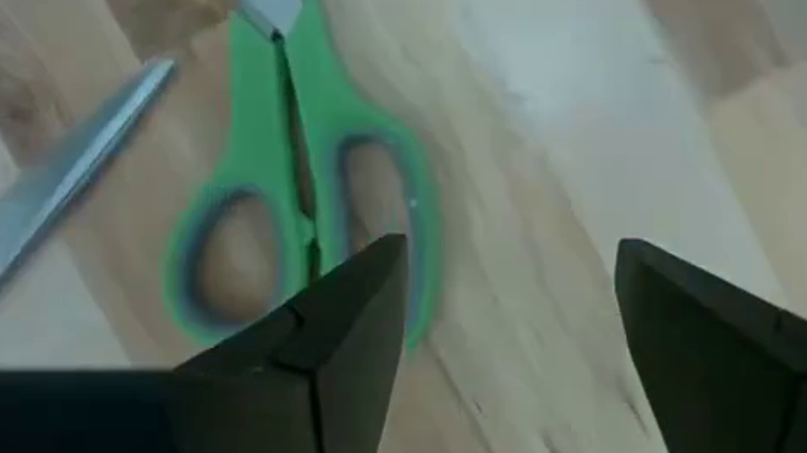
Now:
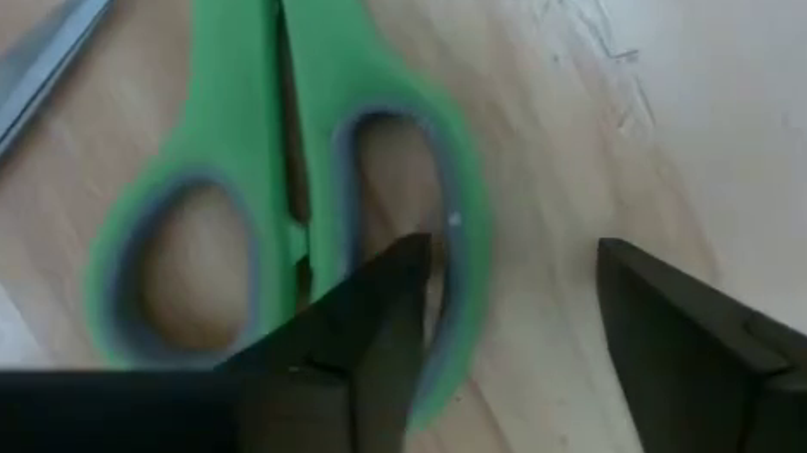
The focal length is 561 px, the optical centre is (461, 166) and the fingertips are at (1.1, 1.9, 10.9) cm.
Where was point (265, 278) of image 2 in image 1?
[289, 257]
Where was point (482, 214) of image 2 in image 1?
[431, 204]
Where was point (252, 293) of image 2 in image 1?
[280, 267]
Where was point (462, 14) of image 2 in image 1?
[408, 76]
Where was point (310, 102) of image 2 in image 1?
[311, 134]
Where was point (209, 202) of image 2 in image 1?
[246, 206]
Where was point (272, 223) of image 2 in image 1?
[291, 215]
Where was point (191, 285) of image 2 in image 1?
[238, 267]
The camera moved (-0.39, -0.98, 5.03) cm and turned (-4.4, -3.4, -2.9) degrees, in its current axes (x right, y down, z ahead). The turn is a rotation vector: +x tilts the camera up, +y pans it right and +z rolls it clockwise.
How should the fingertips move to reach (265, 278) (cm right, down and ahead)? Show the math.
Match in image 1: (289, 257)
Lens distortion: small
Without the rotation = (289, 257) rotated by (4.4, 3.4, 2.9) degrees = (323, 204)
Disparity in y = 204 - 278 = -74 px
Pixels from centre = 204 - 166 = 38 px
Depth = (focal length × move down - pixels from centre × move ahead) / disparity = (561 × (-0.98) - 38 × 5.03) / (-74) = (-549.78 - 191.14) / (-74) = -740.92 / (-74) = 10.0 cm
Right of the camera = (x - centre x) × depth / focal length = (265 - 461) × 10.0 / 561 = -3.5 cm
Down from the camera = (y - centre y) × depth / focal length = (278 - 166) × 10.0 / 561 = 2.0 cm
Offset = (right, down, depth) - fingertips = (-3.5, 2.0, 10.0) - (1.1, 1.9, 10.9) = (-4.6, 0.1, -0.9) cm
Is that point where the fingertips would close? maybe
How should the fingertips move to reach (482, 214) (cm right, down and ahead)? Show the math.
Match in image 1: (431, 204)
Lens distortion: small
Without the rotation = (431, 204) rotated by (4.4, 3.4, 2.9) degrees = (464, 160)
Disparity in y = 160 - 214 = -54 px
Pixels from centre = 160 - 166 = -6 px
Depth = (focal length × move down - pixels from centre × move ahead) / disparity = (561 × (-0.98) - (-6) × 5.03) / (-54) = (-549.78 - (-30.18)) / (-54) = -519.6 / (-54) = 9.6 cm
Right of the camera = (x - centre x) × depth / focal length = (482 - 461) × 9.6 / 561 = 0.4 cm
Down from the camera = (y - centre y) × depth / focal length = (214 - 166) × 9.6 / 561 = 0.8 cm
Offset = (right, down, depth) - fingertips = (0.4, 0.8, 9.6) - (1.1, 1.9, 10.9) = (-0.7, -1.1, -1.3) cm
Is that point where the fingertips would close? maybe
